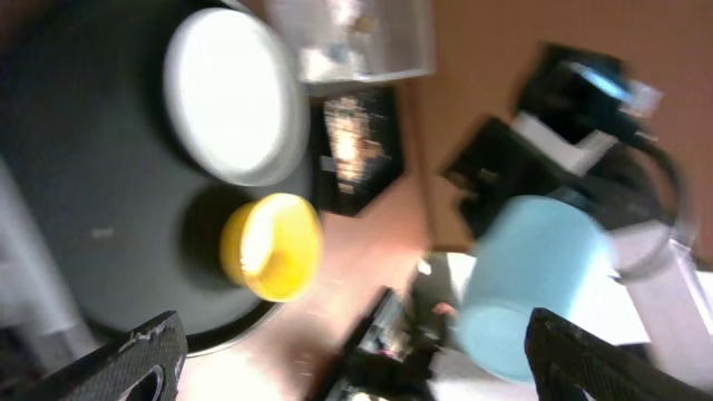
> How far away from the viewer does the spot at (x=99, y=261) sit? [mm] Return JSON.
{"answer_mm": 283}
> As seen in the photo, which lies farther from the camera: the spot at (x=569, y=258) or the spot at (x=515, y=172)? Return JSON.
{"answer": "spot at (x=515, y=172)"}
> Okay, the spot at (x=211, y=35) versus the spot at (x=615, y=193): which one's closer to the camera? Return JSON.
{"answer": "spot at (x=615, y=193)"}
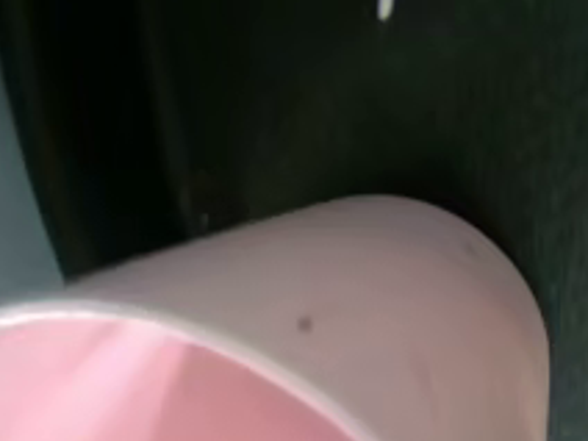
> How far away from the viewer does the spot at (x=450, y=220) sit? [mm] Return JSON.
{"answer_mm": 152}
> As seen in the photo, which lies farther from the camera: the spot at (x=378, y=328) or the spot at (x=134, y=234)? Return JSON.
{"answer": "spot at (x=134, y=234)"}
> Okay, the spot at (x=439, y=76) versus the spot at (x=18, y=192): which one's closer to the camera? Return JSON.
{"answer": "spot at (x=439, y=76)"}
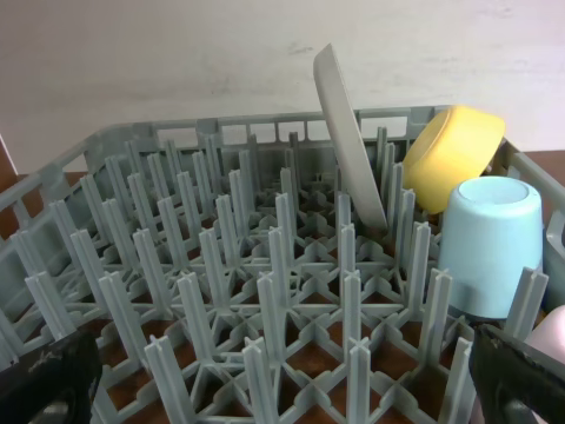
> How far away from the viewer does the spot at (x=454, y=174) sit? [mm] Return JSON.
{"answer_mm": 351}
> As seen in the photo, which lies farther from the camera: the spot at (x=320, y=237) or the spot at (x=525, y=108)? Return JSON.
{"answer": "spot at (x=525, y=108)"}
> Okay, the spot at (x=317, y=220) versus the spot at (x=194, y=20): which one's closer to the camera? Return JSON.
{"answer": "spot at (x=317, y=220)"}
